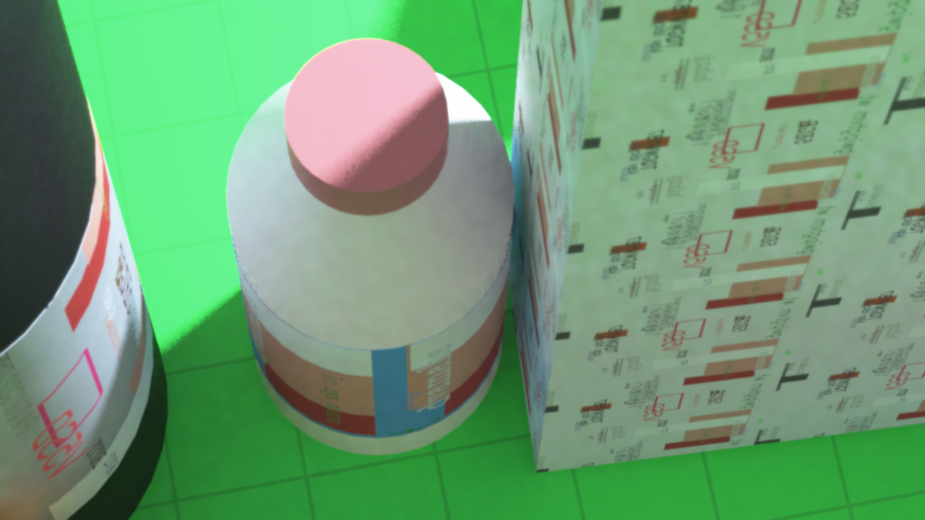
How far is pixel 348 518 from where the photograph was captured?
0.668 metres

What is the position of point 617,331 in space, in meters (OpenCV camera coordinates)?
(0.029, 0.013, 0.573)

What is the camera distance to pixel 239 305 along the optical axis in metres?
0.683

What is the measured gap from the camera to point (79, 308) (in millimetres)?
539

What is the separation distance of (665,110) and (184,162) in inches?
9.79

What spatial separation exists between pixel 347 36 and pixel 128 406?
12.8 centimetres

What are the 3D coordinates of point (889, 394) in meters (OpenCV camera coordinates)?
(0.091, 0.029, 0.647)

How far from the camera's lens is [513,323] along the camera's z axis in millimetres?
682

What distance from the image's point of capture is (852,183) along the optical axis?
50.9 centimetres

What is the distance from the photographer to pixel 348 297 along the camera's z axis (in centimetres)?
57.6

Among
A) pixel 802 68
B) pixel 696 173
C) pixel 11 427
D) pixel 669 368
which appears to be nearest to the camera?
pixel 802 68

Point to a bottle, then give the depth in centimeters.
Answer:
[373,248], 56.7 centimeters

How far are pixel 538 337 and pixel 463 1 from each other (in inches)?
4.76

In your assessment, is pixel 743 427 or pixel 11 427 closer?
pixel 11 427

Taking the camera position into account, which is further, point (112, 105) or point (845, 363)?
point (112, 105)

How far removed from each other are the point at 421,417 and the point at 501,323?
0.027 meters

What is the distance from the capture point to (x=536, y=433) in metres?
0.654

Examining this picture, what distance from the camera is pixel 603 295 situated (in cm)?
55.0
